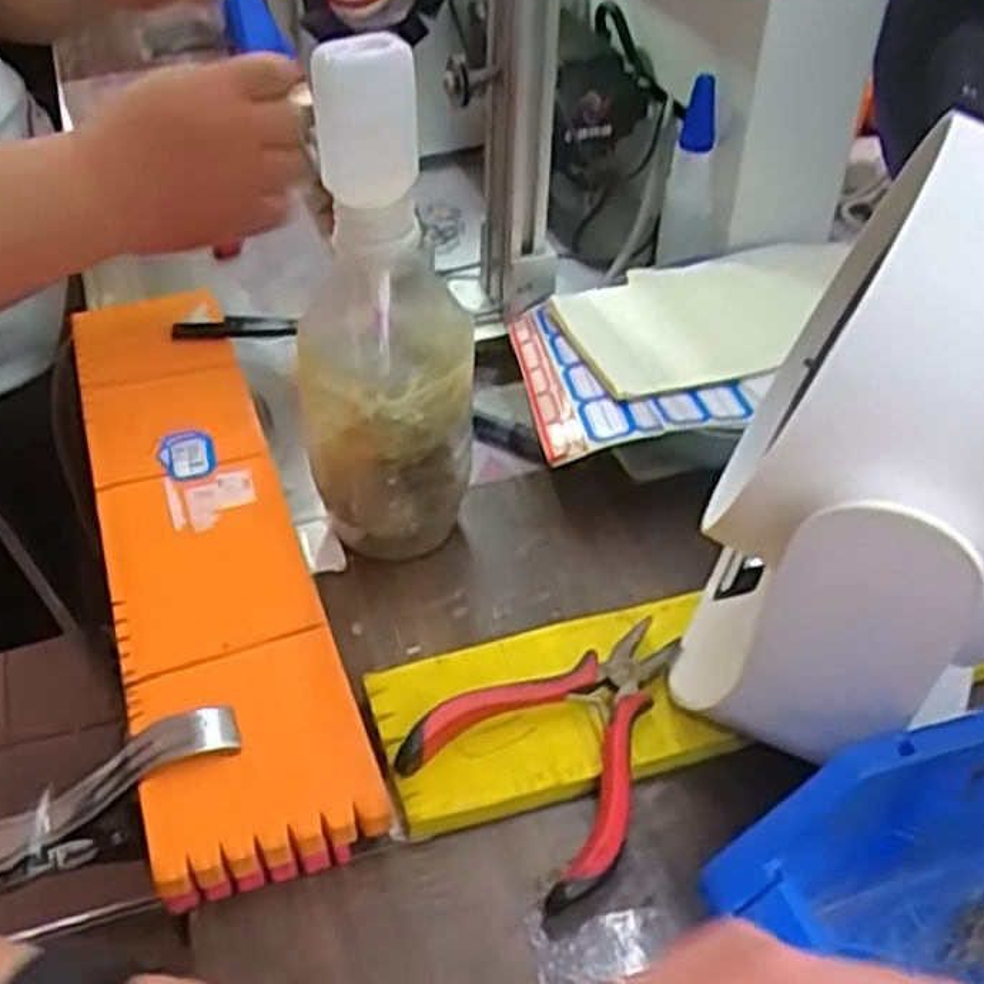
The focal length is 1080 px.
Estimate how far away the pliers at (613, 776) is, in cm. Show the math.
Edge pixels: (393, 770), (680, 641)
Physical span across the view ≈ 11.4 cm
Span in the image = √((680 − 393)² + (770 − 641)²) = 315 px
Depth = focal length × physical span ÷ span in the image = 1080 × 11.4 ÷ 315 = 39.1 cm
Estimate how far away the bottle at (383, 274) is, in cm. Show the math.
Edge pixels: (386, 31), (383, 559)
Physical span across the view ≈ 21.7 cm
Span in the image = √((386 − 383)² + (559 − 31)²) = 528 px
Depth = focal length × physical span ÷ span in the image = 1080 × 21.7 ÷ 528 = 44.4 cm
